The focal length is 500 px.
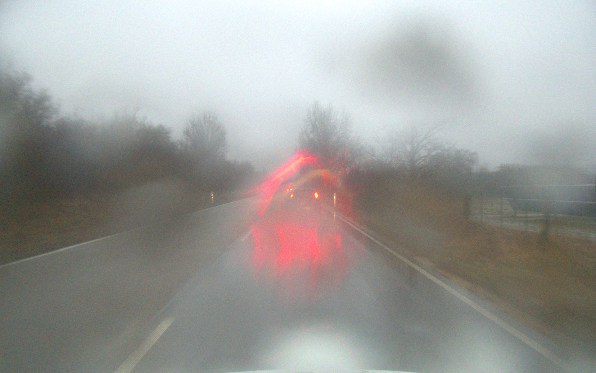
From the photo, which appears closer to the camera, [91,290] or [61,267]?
[91,290]

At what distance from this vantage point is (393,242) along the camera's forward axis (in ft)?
46.9

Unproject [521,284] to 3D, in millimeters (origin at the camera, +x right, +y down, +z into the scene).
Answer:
(3387, 1490, 7765)

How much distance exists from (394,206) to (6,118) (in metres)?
20.6

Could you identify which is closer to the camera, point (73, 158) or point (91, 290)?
point (91, 290)

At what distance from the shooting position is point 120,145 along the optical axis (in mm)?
30376

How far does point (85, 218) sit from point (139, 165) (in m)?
11.9

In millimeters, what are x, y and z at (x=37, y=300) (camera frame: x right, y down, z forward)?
(-3487, 1460, 6593)

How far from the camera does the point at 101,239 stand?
1373 cm

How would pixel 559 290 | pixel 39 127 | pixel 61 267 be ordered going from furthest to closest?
pixel 39 127 → pixel 61 267 → pixel 559 290

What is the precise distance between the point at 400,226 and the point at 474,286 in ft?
33.8

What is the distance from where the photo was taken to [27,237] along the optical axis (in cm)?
1497

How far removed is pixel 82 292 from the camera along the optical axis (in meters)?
7.10

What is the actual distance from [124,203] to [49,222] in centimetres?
925

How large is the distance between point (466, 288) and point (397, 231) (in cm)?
834

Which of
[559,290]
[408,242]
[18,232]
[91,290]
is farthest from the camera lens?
[18,232]

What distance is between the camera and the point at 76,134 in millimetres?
25879

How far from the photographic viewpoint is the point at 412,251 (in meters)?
12.4

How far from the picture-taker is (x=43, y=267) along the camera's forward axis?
9.07 metres

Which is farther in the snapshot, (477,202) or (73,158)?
(73,158)

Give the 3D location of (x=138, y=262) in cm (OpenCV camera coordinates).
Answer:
(-328, 150, 1003)

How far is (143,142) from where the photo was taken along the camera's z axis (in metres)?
32.7

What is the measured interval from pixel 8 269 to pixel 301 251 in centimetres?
1459
